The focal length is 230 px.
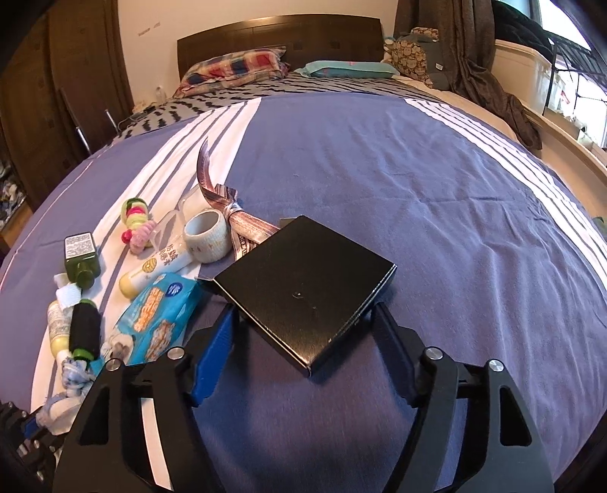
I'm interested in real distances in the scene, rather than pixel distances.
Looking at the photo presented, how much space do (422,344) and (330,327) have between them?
0.039 meters

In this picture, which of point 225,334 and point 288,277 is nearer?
point 225,334

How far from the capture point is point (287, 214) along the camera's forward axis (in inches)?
7.69

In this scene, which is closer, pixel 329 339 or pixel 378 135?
pixel 329 339

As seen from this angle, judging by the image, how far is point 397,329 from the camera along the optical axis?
8.4 centimetres

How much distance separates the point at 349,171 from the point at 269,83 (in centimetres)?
103.6

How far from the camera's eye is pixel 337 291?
0.108 m

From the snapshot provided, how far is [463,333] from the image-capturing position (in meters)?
0.105

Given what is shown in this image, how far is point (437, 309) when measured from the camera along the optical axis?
11.9 centimetres

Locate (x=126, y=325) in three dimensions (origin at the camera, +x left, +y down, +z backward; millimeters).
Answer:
(110, 47, -109)

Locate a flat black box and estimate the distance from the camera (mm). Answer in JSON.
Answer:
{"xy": [303, 288], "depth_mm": 111}

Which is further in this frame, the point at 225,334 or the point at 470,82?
the point at 470,82

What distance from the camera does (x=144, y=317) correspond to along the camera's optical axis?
113 millimetres

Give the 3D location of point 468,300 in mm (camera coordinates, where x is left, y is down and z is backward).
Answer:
(-106, 32, -120)

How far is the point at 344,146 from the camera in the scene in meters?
0.292

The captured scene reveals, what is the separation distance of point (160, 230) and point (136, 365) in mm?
164

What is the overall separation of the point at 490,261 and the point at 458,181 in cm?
13.9

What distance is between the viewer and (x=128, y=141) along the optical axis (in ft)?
1.823

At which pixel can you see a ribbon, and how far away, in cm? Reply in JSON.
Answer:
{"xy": [242, 220], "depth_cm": 16.1}
